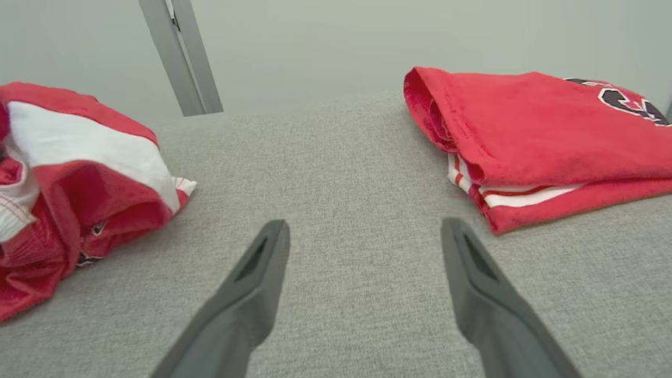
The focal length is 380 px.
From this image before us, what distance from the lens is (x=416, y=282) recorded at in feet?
0.663

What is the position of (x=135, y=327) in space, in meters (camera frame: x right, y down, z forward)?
(-0.102, 0.071, 0.196)

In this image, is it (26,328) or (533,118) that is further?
(533,118)

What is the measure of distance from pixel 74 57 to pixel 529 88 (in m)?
0.720

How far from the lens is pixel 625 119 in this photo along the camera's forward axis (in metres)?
0.272

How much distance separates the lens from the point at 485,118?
26.9 cm

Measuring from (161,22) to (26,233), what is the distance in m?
0.565

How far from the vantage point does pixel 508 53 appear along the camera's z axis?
0.706m

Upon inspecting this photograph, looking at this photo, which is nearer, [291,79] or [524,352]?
[524,352]

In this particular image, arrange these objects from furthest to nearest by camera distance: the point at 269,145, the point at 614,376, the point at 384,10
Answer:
1. the point at 384,10
2. the point at 269,145
3. the point at 614,376

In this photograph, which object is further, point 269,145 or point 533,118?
point 269,145

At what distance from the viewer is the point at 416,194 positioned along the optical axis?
25.9 cm

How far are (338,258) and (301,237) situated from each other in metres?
0.029

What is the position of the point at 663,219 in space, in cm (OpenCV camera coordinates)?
(20.2, 1.9, 22.4)

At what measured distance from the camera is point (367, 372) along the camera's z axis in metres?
0.169

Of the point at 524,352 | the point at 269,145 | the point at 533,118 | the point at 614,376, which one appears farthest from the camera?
the point at 269,145

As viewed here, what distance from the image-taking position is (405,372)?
0.167 meters

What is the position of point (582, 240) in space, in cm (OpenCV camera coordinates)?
(14.3, 3.0, 21.5)

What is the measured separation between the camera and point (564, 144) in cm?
24.2

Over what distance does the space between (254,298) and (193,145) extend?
29.8 centimetres

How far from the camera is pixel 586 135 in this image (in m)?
0.253

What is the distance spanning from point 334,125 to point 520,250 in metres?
0.206

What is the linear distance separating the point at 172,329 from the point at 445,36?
2.160ft
